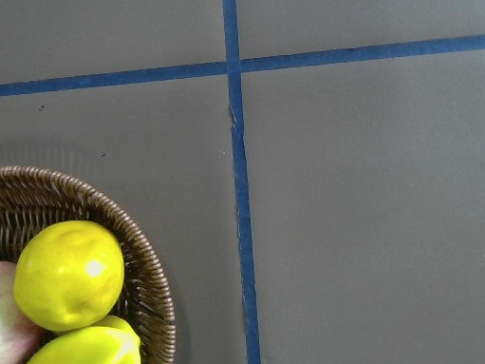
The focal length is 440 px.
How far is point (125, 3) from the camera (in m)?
0.347
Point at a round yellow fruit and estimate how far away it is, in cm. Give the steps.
Location: (69, 271)
Opposite edges: (68, 220), (68, 329)
Span in the image = 329 - 220 = 109 px
Real span ≈ 7.1 cm
Depth = focal length × real span / span in the image = 440 × 7.1 / 109 = 28.7 cm
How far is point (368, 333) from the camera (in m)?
0.329
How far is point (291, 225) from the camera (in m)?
0.335
